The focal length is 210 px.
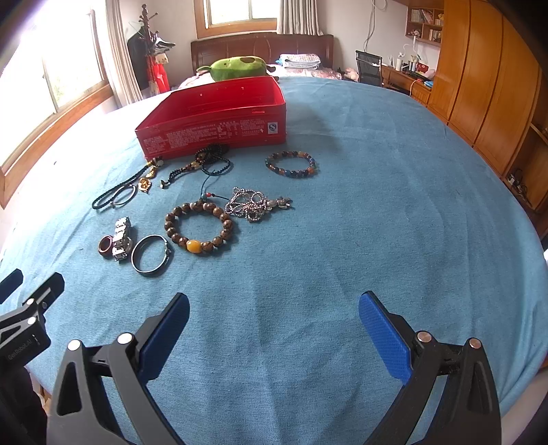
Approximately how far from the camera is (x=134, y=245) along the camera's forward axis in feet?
0.679

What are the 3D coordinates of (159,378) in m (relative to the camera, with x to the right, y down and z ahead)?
(-0.097, 0.123, 0.129)

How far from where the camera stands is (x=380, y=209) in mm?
232

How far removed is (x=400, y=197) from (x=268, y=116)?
0.218 meters

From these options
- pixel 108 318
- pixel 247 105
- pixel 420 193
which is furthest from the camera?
pixel 247 105

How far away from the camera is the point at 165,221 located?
22.1 centimetres

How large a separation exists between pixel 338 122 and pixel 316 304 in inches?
14.09

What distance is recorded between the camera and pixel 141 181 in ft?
0.873

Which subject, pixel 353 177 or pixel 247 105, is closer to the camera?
pixel 353 177

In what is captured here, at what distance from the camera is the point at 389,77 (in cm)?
169.1

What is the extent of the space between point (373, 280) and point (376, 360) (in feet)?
0.250

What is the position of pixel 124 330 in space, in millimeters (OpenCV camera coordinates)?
(-145, 93, 151)

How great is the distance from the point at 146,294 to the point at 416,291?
27.0 centimetres

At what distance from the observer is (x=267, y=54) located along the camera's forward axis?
189.2cm

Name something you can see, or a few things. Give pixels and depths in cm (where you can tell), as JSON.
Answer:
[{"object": "open red box", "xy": [219, 116], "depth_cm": 26.1}, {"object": "brown ring", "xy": [105, 245]}, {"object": "black bead strand", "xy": [206, 163]}, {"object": "dark bead bracelet", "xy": [291, 164]}, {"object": "green plush toy", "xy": [238, 67], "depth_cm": 49.0}, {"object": "steel watch", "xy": [122, 237], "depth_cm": 20.0}]

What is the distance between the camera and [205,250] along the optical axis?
199 millimetres

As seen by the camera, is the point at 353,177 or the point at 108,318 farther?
the point at 353,177

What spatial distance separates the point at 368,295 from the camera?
100mm
